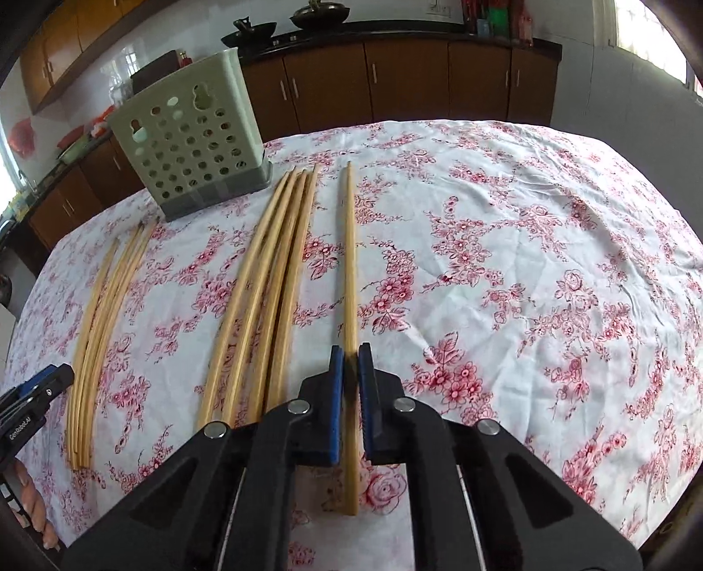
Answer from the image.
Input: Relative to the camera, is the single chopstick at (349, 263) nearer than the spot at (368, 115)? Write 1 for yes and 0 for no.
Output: 1
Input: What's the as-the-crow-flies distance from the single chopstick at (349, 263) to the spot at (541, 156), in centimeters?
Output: ~28.5cm.
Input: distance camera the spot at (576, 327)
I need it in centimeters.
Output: ~11.5cm.
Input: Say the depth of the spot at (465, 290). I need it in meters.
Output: ~0.143m.
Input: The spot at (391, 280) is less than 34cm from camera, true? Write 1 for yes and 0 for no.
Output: 1
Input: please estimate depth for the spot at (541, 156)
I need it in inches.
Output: ~9.5in.
